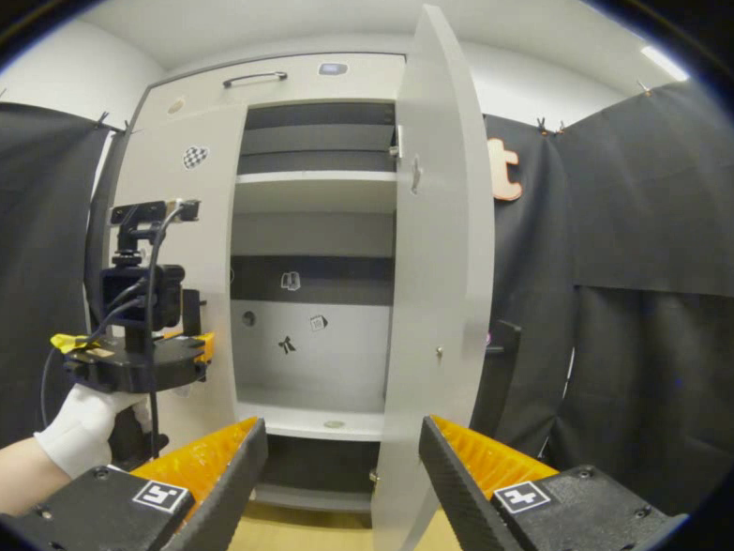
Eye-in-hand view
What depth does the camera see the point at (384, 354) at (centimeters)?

65.6 centimetres

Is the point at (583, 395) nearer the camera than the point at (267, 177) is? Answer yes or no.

No

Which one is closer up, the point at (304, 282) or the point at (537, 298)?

The point at (304, 282)

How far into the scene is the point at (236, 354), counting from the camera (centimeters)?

62.9 centimetres

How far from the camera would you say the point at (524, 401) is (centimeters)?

73.7 centimetres

